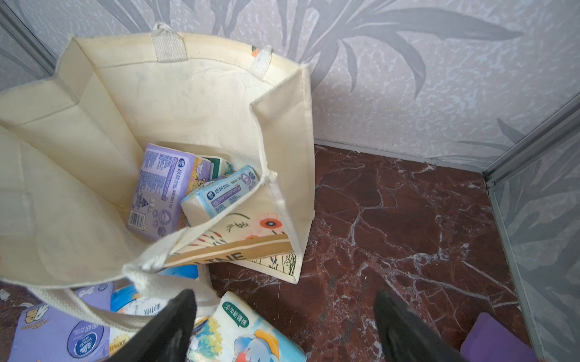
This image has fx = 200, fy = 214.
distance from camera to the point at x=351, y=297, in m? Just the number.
0.352

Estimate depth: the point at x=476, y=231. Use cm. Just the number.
40.1

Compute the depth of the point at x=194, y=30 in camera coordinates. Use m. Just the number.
0.426

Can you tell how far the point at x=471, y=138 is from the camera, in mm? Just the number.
449

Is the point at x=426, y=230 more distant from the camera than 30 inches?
no

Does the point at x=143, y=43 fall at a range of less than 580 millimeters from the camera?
yes

